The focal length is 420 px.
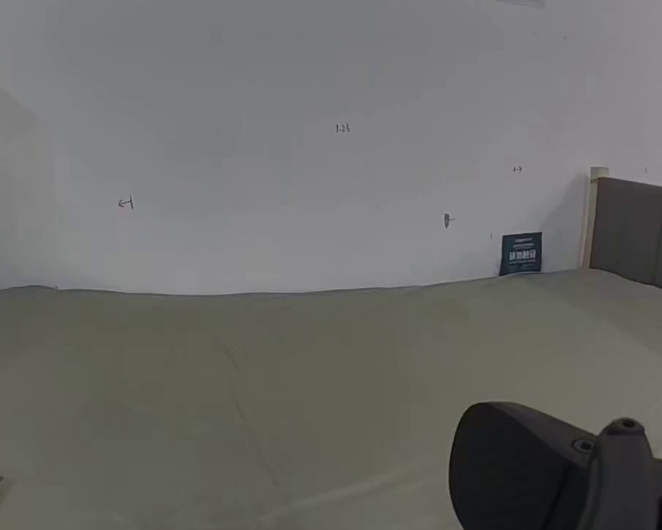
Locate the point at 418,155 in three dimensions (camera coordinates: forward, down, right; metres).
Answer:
(1.221, -0.320, 0.274)

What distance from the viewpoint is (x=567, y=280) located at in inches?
49.01

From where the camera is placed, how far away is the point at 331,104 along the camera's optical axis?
3.689ft

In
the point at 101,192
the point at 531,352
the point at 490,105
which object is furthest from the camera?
the point at 490,105

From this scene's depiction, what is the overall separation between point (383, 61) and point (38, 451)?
1.230 metres

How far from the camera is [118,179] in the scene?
106.2 cm

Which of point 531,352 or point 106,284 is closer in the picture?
point 531,352

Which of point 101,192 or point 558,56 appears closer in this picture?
point 101,192

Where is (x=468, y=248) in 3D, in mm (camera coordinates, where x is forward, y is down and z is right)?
(1342, -45, 455)

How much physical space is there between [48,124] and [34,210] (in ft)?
0.891

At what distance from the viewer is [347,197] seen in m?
1.211

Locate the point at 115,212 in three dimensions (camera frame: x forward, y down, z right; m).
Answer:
(1.087, -0.144, -0.622)

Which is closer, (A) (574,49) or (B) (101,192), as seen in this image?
(B) (101,192)

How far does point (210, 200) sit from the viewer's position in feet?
3.717

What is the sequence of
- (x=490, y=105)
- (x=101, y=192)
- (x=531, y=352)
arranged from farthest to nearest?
(x=490, y=105) → (x=101, y=192) → (x=531, y=352)

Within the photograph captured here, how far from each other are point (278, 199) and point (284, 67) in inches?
14.96

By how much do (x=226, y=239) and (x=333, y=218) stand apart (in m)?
0.319

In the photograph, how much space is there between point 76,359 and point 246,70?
86.4 cm

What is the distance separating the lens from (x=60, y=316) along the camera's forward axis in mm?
890

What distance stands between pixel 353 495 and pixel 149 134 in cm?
102.0

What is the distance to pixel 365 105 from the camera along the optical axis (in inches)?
45.11

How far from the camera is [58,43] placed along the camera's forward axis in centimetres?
90.1

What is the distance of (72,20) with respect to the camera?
89.1 cm
